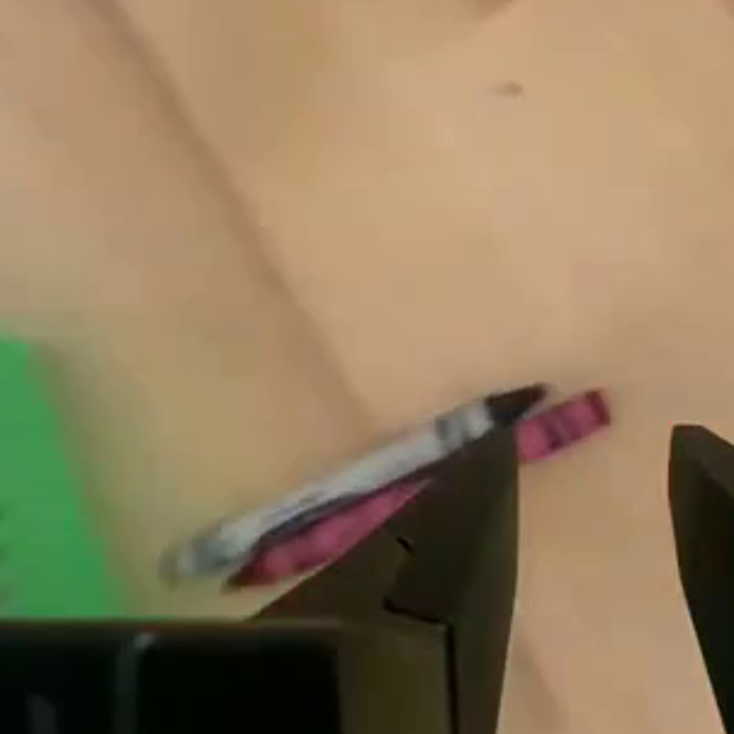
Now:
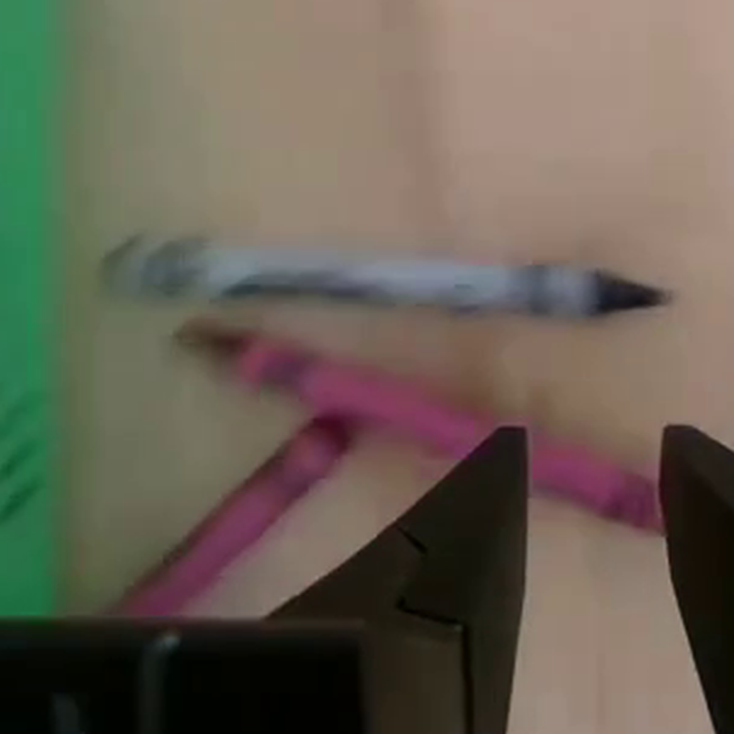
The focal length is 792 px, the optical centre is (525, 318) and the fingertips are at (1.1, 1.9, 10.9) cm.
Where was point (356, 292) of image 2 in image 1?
[333, 502]
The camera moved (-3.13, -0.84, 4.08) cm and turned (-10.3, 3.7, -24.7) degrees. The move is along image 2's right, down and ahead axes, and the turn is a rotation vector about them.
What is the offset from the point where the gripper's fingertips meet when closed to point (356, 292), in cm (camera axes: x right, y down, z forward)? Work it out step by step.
In image 1: (333, 502)
Lens distortion: small
Without the rotation = (333, 502) rotated by (10.3, -3.7, 24.7) degrees = (253, 255)
Parallax in x = 253 - 356 = -103 px
Pixels from centre = 253 - 525 = -272 px
Depth = (focal length * move right - pixels from centre * move ahead) / parallax = (792 * (-3.13) - (-272) * 4.08) / (-103) = (-2478.96 - (-1109.76)) / (-103) = -1369.2 / (-103) = 13.3 cm
Right of the camera = (x - centre x) * depth / focal length = (356 - 525) * 13.3 / 792 = -2.8 cm
Down from the camera = (y - centre y) * depth / focal length = (292 - 318) * 13.3 / 792 = -0.4 cm
From the fingertips = (right, down, depth) - fingertips = (-2.8, -0.4, 13.3) - (1.1, 1.9, 10.9) = (-3.9, -2.3, 2.4) cm
Is that point where the fingertips would close? no
